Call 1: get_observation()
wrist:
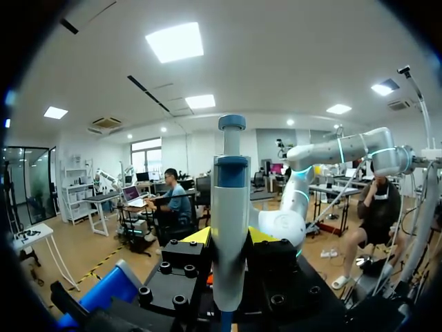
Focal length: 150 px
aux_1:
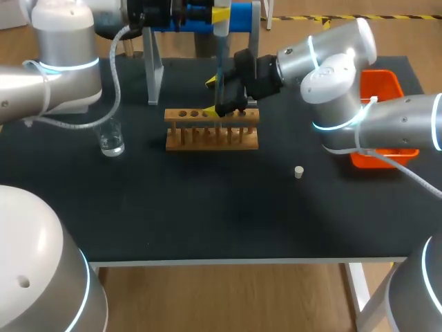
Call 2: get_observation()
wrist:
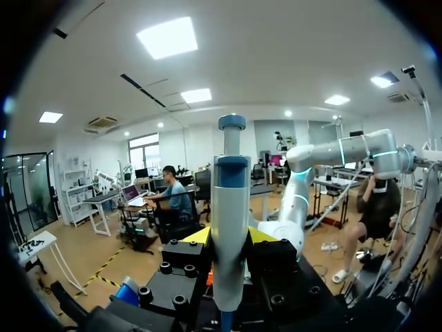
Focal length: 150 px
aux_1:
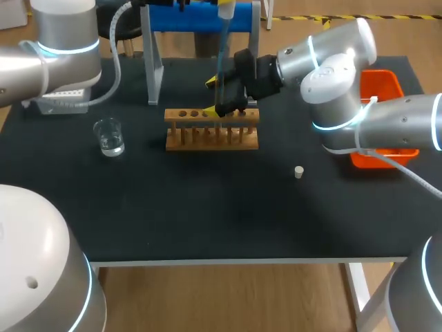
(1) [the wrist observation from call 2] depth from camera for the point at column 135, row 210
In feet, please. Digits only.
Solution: 5.1
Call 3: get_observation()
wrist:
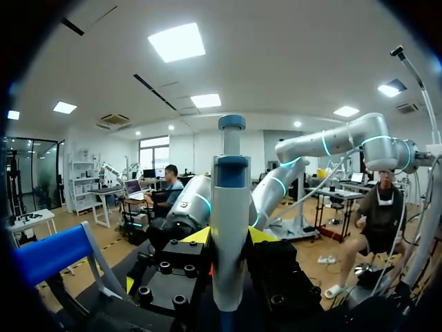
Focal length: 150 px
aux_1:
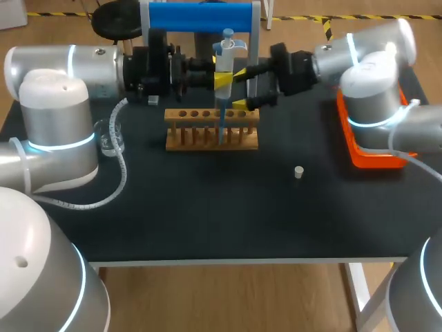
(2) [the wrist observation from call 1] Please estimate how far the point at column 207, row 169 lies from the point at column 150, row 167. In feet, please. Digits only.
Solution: 8.1
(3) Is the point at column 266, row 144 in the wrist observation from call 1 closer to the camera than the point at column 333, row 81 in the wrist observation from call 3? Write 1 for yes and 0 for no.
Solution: 0
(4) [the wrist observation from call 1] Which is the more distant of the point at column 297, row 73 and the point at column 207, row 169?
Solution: point at column 207, row 169
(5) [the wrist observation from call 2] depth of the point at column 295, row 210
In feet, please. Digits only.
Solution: 1.4
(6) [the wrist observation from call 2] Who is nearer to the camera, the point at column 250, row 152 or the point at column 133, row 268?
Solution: point at column 133, row 268
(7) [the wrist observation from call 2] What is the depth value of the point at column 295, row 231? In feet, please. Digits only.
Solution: 0.9
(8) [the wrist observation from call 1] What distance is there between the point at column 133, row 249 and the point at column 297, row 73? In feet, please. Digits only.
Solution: 12.8
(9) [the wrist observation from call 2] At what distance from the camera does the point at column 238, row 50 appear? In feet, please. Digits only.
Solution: 4.7
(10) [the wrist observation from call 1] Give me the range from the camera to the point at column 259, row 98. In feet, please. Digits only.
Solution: 9.7
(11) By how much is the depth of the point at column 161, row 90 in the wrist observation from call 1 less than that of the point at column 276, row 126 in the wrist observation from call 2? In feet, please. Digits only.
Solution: 10.4
